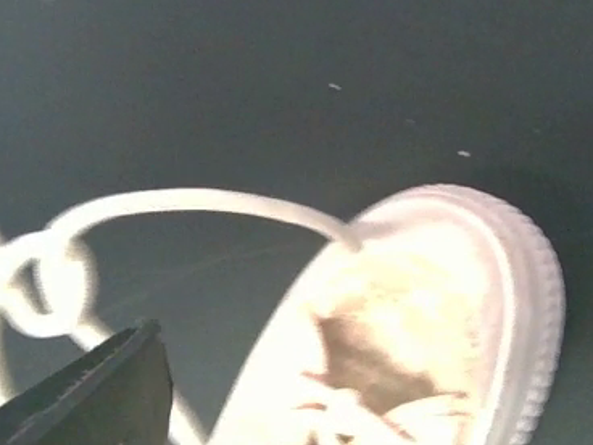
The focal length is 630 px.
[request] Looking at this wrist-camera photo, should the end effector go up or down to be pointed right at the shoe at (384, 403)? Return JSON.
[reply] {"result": "down"}
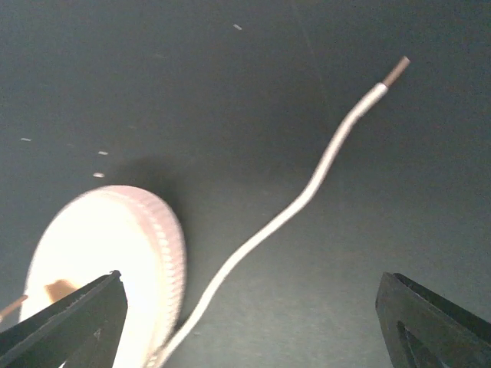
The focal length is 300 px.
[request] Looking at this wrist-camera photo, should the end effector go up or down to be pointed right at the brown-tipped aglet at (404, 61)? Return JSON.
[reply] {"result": "up"}
